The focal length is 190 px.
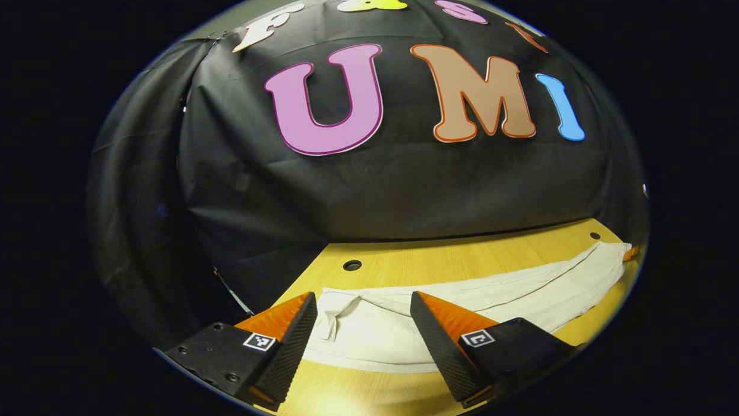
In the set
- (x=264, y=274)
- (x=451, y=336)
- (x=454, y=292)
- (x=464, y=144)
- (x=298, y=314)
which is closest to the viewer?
(x=451, y=336)

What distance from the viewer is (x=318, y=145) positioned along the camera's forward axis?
0.416 metres

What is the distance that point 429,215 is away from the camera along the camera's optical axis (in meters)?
0.484

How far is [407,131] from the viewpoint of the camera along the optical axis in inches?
14.92

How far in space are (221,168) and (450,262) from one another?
0.722 meters

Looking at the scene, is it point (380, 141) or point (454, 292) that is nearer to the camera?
point (454, 292)

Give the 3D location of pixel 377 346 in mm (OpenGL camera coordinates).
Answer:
(14, -239, -218)

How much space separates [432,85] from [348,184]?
1.099 ft

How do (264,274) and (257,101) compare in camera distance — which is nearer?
(257,101)

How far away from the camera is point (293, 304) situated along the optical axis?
112 mm

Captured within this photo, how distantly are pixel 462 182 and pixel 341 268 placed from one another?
405mm

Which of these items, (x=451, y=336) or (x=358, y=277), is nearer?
(x=451, y=336)

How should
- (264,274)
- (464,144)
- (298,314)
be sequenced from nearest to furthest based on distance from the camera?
(298,314) → (464,144) → (264,274)

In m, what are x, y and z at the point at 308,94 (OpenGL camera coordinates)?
(-0.142, 0.304, -0.358)

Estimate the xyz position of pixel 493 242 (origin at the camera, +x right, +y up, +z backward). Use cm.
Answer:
(36.5, -11.1, -46.7)

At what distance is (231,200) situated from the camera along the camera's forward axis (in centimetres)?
49.7

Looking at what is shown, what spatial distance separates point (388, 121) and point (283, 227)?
1.559 ft

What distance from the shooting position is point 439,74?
299mm

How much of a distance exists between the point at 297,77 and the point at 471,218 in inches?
24.17

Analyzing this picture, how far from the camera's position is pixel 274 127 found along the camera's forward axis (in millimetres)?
407

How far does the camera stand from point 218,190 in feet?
1.541

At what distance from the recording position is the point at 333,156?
0.426m

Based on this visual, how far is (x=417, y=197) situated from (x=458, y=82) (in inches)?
13.41
